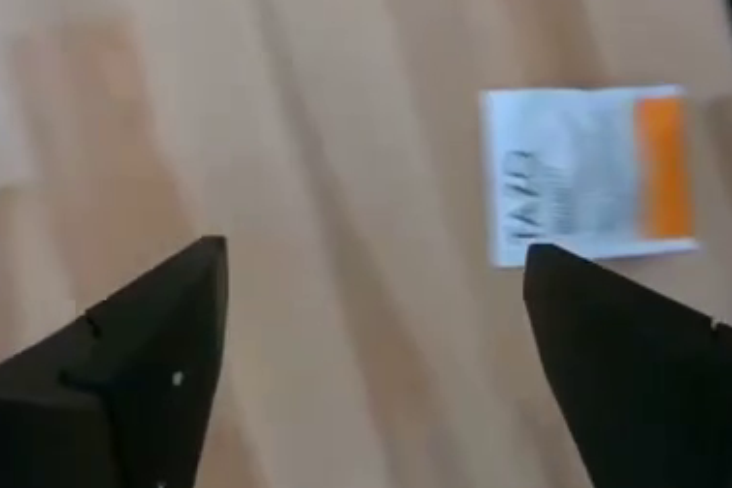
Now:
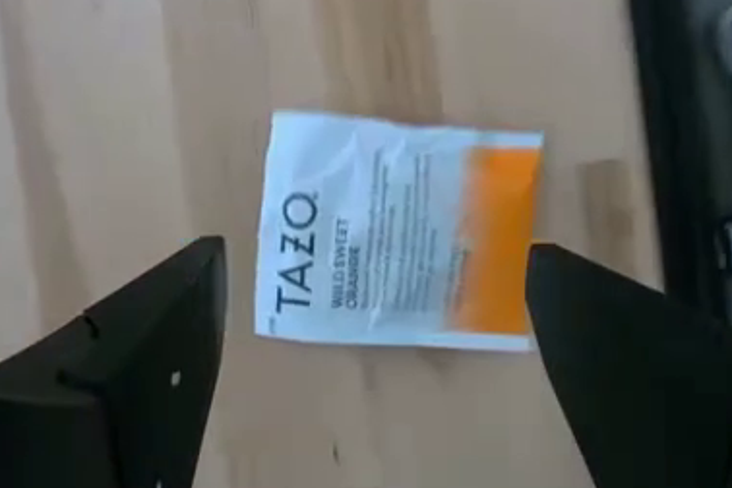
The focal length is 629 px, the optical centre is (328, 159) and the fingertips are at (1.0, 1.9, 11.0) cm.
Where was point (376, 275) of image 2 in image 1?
[584, 206]
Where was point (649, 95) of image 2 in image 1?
out of view
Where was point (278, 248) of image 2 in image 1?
[504, 194]
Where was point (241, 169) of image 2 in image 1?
[465, 137]
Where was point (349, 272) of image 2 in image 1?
[564, 206]
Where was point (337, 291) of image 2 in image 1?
[558, 221]
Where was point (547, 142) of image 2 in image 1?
[684, 88]
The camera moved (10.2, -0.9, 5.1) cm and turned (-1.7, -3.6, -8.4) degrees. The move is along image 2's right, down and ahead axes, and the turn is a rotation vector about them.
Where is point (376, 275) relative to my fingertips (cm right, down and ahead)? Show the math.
Match in image 1: (584, 206)
Lens distortion: small
Without the rotation = (584, 206) rotated by (1.7, 3.6, 8.4) degrees = (622, 229)
Shift in x = 622 − 376 = 246 px
Pixels from centre = 622 − 328 = 294 px
Depth = (focal length × move right − pixels from centre × move ahead) / shift = (629 × 10.2 − 294 × 5.1) / 246 = (6415.8 − 1499.4) / 246 = 4916.4 / 246 = 20.0 cm
Right of the camera = (x − centre x) × depth / focal length = (376 − 328) × 20.0 / 629 = 1.5 cm
Down from the camera = (y − centre y) × depth / focal length = (275 − 159) × 20.0 / 629 = 3.7 cm
Offset = (right, down, depth) − fingertips = (1.5, 3.7, 20.0) − (1.0, 1.9, 11.0) = (0.5, 1.8, 9.0) cm
Between the fingers? no
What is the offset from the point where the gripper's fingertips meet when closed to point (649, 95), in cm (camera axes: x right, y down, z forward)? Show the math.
Match in image 1: out of view, so can't triangulate
Depth by eye ≈ 21.2 cm
Right of the camera = (x − centre x) × depth / focal length = (649 − 328) × 21.2 / 629 = 10.8 cm
Down from the camera = (y − centre y) × depth / focal length = (95 − 159) × 21.2 / 629 = -2.2 cm
Offset = (right, down, depth) − fingertips = (10.8, -2.2, 21.2) − (1.0, 1.9, 11.0) = (9.8, -4.1, 10.2) cm
Between the fingers? no
